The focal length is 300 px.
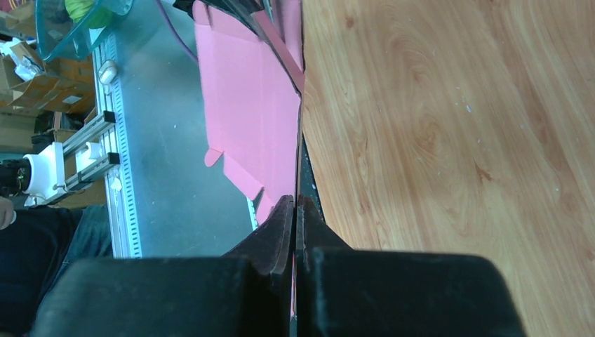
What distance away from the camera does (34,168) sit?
0.816 meters

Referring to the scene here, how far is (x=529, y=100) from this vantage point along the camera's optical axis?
305 mm

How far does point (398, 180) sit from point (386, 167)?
22 millimetres

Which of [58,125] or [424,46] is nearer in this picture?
[424,46]

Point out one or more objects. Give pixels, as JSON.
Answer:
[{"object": "card", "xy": [245, 106]}]

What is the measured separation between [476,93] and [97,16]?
0.838m

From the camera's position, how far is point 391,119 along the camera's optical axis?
0.382 metres

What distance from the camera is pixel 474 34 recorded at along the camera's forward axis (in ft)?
1.096

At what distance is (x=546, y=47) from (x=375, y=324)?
389 millimetres

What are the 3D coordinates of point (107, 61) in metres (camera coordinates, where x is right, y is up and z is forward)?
(-0.475, 0.267, 0.756)

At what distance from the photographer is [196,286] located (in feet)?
0.105

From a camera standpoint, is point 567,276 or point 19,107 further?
point 19,107

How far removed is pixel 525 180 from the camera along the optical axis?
0.304 meters

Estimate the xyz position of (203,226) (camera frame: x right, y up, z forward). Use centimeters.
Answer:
(-16.8, -11.1, 55.9)

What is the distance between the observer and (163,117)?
64.4 cm

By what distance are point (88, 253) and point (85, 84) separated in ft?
6.102

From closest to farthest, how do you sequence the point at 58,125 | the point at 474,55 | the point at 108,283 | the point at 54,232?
the point at 108,283 < the point at 474,55 < the point at 54,232 < the point at 58,125

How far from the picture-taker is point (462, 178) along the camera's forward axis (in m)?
0.335
